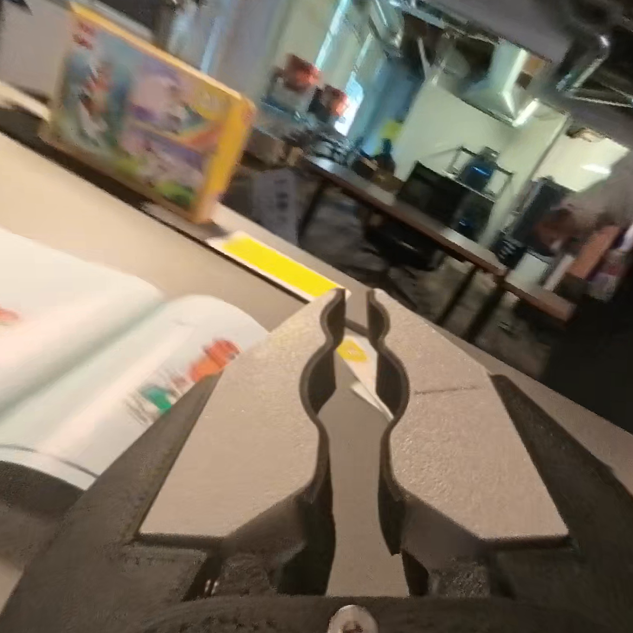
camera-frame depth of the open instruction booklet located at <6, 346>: 0.216 m
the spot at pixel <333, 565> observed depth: 0.188 m
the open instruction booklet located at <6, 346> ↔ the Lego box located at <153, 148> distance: 0.340 m
